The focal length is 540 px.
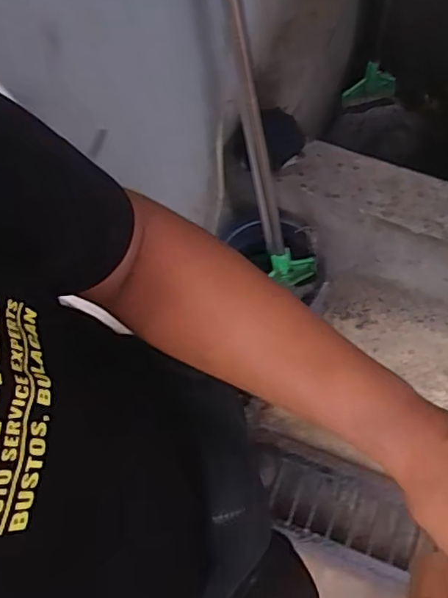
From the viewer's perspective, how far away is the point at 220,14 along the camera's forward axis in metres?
0.85

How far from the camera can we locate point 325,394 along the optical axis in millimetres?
344

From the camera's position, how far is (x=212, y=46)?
929 mm

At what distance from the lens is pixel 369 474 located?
1.41 metres

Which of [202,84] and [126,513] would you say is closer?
[126,513]

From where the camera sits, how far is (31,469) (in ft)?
0.79

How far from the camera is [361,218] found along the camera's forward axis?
3.599ft

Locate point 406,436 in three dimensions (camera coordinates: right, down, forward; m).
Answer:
(0.108, 0.079, 0.319)

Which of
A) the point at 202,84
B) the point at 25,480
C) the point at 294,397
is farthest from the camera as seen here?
the point at 202,84

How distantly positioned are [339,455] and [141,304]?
1.15 meters

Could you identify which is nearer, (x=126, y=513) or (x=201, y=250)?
(x=201, y=250)

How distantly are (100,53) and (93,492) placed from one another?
2.501ft

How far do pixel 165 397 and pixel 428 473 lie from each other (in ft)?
0.96

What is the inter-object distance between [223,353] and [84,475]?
0.25m

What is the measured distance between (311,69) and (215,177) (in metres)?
0.33

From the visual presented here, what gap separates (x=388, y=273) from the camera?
4.413ft

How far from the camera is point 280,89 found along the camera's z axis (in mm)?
1195

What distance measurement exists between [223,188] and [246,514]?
2.613 feet

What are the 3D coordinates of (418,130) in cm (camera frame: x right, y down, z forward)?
(61.4, -53.3, 158.0)

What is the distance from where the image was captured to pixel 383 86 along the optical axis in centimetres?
150.7

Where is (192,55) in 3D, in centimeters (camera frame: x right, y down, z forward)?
(-5.7, -45.1, 95.7)

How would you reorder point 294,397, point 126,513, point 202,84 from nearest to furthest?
point 294,397 < point 126,513 < point 202,84
